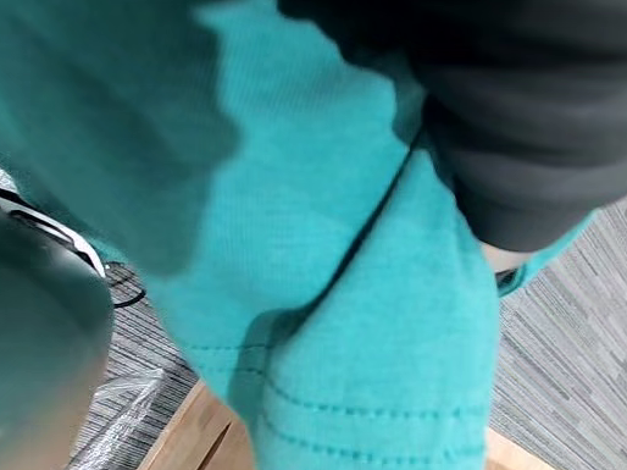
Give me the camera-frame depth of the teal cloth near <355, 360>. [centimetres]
Depth: 6.6 centimetres.
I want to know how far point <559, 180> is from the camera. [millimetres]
I'd estimate 66 millimetres.
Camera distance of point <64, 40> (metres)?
The camera is 0.081 metres from point <64, 40>.
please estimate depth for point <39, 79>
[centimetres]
Estimated at 8.5 centimetres.
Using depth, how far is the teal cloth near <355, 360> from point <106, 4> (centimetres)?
About 8.5 centimetres.
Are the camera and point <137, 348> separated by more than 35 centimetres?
yes
